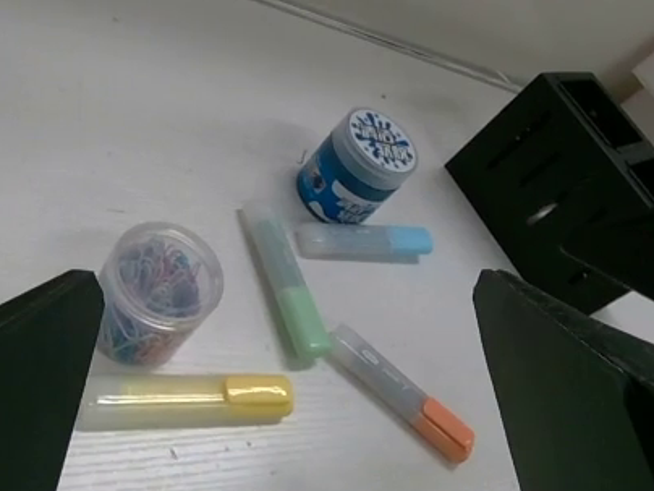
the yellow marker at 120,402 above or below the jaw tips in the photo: Below.
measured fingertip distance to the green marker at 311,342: 9.5 inches.
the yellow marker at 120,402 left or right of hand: Left.
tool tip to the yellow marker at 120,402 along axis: 1.7 inches.
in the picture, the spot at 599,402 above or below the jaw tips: Below.
